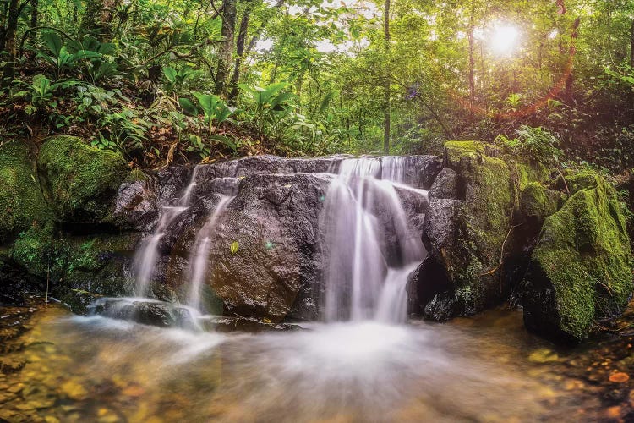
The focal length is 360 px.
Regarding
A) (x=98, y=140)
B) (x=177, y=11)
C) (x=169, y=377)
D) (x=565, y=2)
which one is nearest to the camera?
(x=169, y=377)

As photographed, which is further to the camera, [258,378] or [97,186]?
[97,186]

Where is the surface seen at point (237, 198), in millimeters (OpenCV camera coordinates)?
(-904, -148, 4043)

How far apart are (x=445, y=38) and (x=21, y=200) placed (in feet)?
28.6

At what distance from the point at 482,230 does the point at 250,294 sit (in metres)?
2.35

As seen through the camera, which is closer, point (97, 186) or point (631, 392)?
point (631, 392)

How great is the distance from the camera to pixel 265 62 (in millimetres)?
9609

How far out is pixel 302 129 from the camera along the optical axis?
26.7 ft

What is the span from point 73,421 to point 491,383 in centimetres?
257

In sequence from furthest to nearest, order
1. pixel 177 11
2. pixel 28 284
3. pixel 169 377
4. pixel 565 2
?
pixel 177 11 > pixel 565 2 > pixel 28 284 > pixel 169 377

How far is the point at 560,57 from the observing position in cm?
722

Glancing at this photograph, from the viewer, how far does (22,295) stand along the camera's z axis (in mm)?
3805

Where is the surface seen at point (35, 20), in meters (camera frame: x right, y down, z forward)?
(-5.13, -3.48, 6.52)

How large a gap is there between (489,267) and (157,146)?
16.3 feet

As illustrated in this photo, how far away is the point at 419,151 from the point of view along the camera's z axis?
9617 mm

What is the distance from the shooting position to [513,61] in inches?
315

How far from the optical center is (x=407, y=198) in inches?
171

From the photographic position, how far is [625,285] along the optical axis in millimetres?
3090

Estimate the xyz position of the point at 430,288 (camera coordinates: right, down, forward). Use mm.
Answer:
(1140, 775, 3580)

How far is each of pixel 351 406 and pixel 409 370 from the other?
0.67 metres

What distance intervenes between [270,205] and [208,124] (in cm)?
280

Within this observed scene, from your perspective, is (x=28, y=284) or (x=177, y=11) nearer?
(x=28, y=284)

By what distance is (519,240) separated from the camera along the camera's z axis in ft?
12.2
